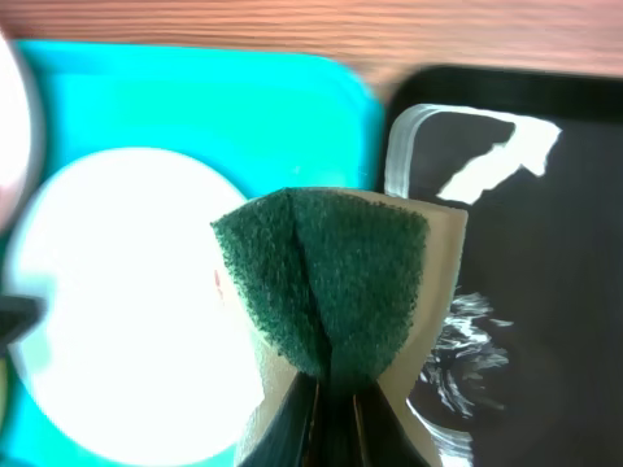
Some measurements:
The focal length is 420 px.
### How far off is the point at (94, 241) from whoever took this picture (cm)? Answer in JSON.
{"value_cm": 28.1}

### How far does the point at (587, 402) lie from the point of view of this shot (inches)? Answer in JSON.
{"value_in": 7.9}

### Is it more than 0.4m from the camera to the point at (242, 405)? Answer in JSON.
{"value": false}

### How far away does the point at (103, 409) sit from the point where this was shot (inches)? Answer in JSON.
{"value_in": 11.0}

